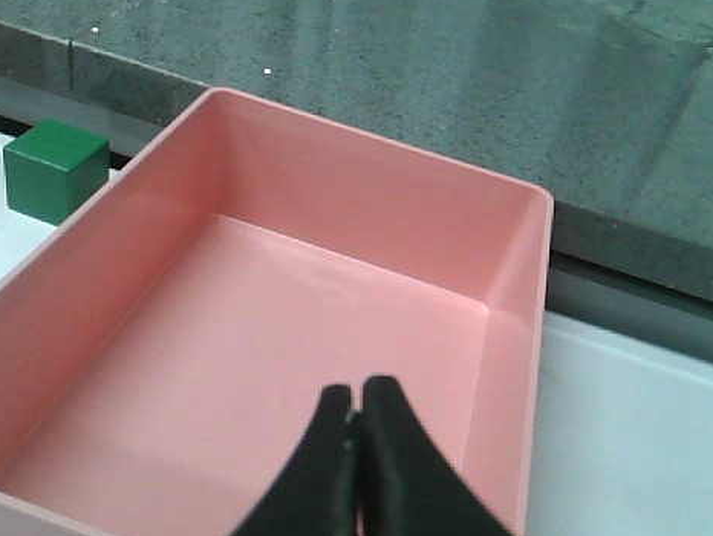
Looking at pixel (546, 45) and pixel (256, 533), the one further back is pixel (546, 45).
Looking at pixel (332, 285) and pixel (97, 424), the one further back is pixel (332, 285).
Between pixel (25, 457) and pixel (654, 166), the one that comes first in depth is pixel (25, 457).
The depth at pixel (109, 117) is 21.7 inches.
The direct distance between pixel (256, 533) and pixel (546, 45) works out to 28.7 inches.
